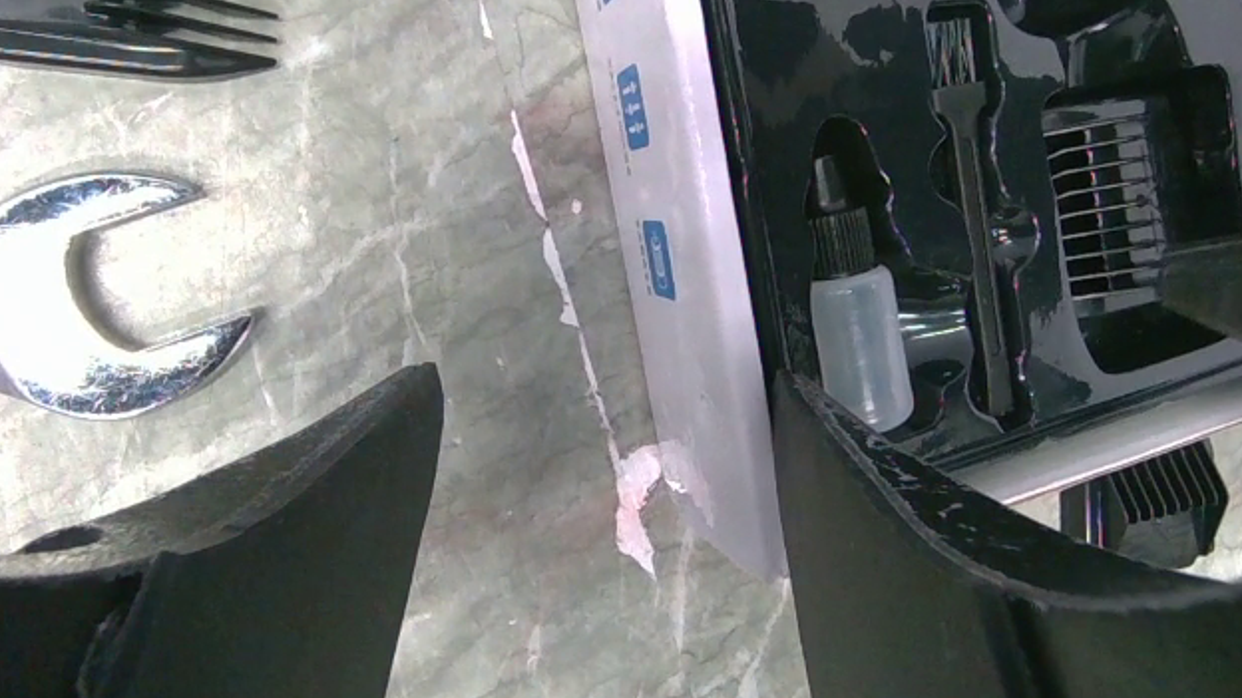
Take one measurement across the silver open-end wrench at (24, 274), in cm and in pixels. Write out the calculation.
Physical size ≈ 3.9 cm
Edges: (24, 189), (24, 398)
Size in the image = 398 - 189 = 209 px
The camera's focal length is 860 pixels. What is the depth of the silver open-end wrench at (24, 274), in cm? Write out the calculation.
Depth = focal length × physical size / size in the image = 860 × 3.9 / 209 = 16.0 cm
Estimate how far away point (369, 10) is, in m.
0.181
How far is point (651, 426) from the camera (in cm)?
20.7
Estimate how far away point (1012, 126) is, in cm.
17.1
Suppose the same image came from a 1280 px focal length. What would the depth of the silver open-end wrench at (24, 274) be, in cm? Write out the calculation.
Depth = focal length × physical size / size in the image = 1280 × 3.9 / 209 = 23.9 cm
